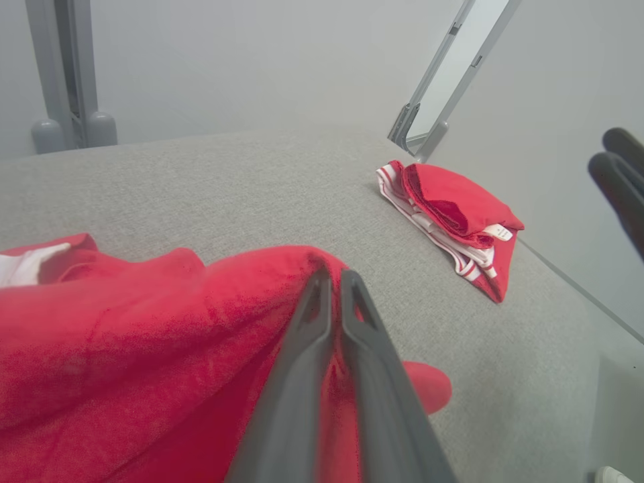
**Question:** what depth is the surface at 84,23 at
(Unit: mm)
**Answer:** About 461 millimetres.

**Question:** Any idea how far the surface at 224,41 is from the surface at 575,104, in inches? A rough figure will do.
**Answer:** Estimated: 35 inches.

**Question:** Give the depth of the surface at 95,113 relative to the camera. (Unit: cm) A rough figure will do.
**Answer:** Roughly 54 centimetres from the viewpoint.

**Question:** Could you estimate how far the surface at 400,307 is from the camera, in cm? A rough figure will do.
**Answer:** It's roughly 27 centimetres from the lens.

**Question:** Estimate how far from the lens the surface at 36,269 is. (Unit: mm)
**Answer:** 167 millimetres from the camera.

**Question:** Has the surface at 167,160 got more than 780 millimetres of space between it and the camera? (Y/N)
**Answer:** N

